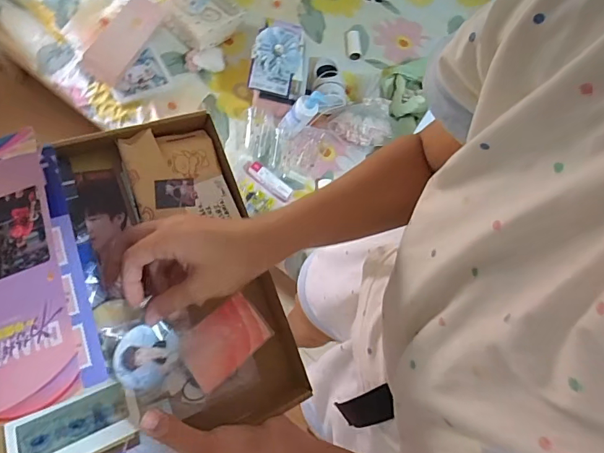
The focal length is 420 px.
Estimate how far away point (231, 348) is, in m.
0.416
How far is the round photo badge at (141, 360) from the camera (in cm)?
37.4
